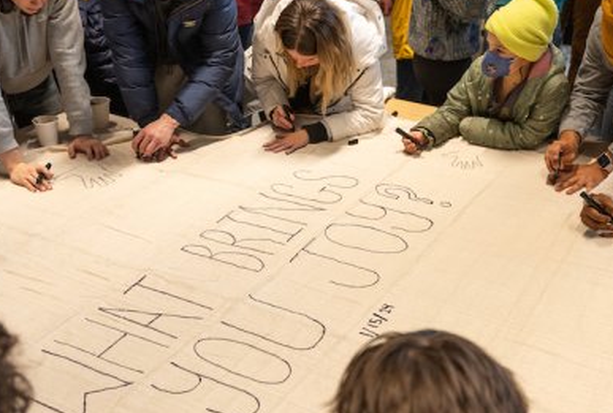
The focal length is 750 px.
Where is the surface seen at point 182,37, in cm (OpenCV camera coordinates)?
(-40, -54, 241)

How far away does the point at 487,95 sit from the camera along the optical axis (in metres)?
2.34

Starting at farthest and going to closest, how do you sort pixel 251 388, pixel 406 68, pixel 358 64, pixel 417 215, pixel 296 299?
pixel 406 68 → pixel 358 64 → pixel 417 215 → pixel 296 299 → pixel 251 388

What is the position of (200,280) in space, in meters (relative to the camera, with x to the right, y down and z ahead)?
(-0.24, 0.17, 1.70)

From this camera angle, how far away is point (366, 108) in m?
2.46

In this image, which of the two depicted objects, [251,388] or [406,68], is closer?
[251,388]

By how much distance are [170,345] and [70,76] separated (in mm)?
1187

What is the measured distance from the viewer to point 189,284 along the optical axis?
168cm

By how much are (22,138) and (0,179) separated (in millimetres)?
363

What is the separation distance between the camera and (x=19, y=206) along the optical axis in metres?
2.01

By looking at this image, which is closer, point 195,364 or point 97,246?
point 195,364

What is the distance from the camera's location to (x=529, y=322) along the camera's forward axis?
5.06ft

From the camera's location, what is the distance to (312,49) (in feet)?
7.34

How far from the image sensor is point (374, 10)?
2.59 meters

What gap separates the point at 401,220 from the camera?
194cm

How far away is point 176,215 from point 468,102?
1017mm

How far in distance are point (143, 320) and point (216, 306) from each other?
16 cm

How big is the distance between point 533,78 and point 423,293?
967 mm

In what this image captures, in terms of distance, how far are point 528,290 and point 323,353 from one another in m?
0.50

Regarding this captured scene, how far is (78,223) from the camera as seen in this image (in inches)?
75.9

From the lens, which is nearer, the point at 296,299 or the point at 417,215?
the point at 296,299

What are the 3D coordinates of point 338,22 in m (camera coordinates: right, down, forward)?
(0.09, -0.56, 2.29)

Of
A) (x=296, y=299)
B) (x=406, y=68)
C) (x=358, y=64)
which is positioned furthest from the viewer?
(x=406, y=68)
